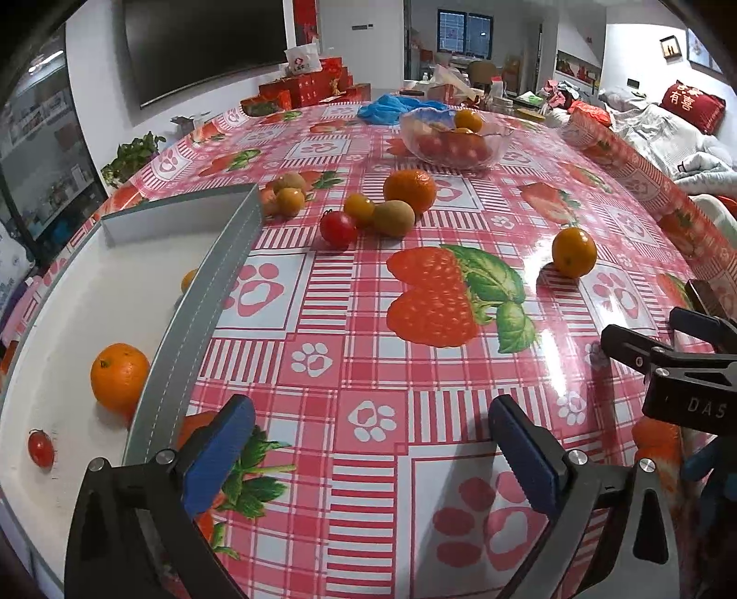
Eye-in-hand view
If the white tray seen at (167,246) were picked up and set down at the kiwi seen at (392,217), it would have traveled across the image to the right.
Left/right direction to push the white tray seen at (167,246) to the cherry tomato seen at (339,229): right.
